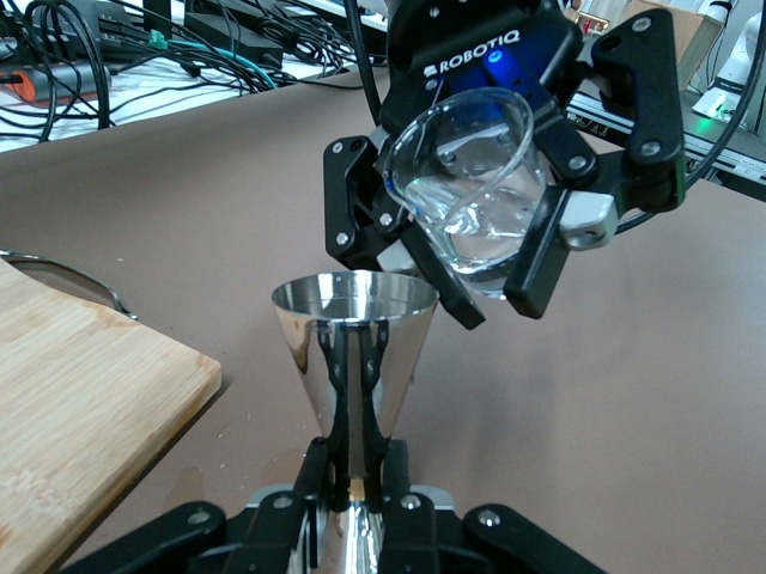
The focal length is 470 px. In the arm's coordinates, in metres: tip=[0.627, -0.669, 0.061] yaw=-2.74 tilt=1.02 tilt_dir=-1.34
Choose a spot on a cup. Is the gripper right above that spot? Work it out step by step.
Cup: at (470, 191)
Going straight down, the gripper lands at: (358, 467)
Offset right in the image ≈ 0.023 m
Offset up in the image ≈ 0.069 m
Image right, in the arm's axes = (cos(yaw), sin(yaw)) = (cos(-2.74), sin(-2.74)) = (-0.920, -0.391)
Image up, in the arm's axes = (-sin(yaw), cos(yaw)) = (0.391, -0.920)
Move = offset right · image right + offset up · image up = 0.023 · (-0.920, -0.391) + 0.069 · (0.391, -0.920) = (0.006, -0.072) m
New position = tip + move = (0.627, -0.669) + (0.006, -0.072) = (0.633, -0.741) m
Length of the move = √(0.006² + (-0.072)²) = 0.072 m
Lined up (within 0.02 m)? 0.072 ≥ 0.02, so no
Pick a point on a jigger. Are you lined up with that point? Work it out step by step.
Jigger: at (354, 329)
Going straight down, the gripper lands at: (358, 467)
Offset right in the image ≈ -0.015 m
Offset up in the image ≈ -0.003 m
Image right, in the arm's axes = (cos(yaw), sin(yaw)) = (cos(-2.74), sin(-2.74)) = (-0.920, -0.391)
Image up, in the arm's axes = (-sin(yaw), cos(yaw)) = (0.391, -0.920)
Move = offset right · image right + offset up · image up = -0.015 · (-0.920, -0.391) + (-0.003) · (0.391, -0.920) = (0.013, 0.009) m
New position = tip + move = (0.627, -0.669) + (0.013, 0.009) = (0.640, -0.660) m
Length of the move = √(0.013² + 0.009²) = 0.016 m
Lined up (within 0.02 m)? 0.016 < 0.02, so yes
